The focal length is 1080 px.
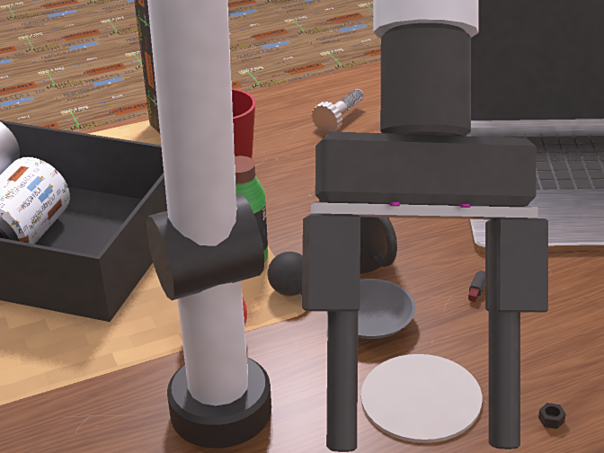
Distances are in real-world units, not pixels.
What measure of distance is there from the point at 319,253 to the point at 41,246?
56.9cm

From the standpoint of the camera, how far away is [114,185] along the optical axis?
1199mm

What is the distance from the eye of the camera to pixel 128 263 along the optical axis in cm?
105.3

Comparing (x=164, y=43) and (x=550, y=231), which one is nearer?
(x=164, y=43)

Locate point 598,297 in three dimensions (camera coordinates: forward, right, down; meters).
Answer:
(1.041, 0.288, 0.069)

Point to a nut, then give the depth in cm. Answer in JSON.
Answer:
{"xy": [552, 411], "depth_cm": 91.3}

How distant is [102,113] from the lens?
277.7cm

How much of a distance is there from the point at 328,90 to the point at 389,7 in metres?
0.898

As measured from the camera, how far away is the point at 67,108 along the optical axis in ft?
9.201

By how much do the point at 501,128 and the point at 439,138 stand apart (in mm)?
801

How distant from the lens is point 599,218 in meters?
1.129

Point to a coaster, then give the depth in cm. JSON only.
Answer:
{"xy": [421, 398], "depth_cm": 93.1}

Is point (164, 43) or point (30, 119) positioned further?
point (30, 119)

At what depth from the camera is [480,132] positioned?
1.280 m

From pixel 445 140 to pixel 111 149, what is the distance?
0.719 metres

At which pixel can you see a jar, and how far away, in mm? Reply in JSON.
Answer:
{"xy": [18, 203], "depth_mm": 1080}

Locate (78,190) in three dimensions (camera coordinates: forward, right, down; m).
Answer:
(1.215, -0.249, -0.040)

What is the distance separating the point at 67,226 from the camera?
45.60 inches

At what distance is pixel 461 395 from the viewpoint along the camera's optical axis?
3.058 ft

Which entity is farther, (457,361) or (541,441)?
(457,361)
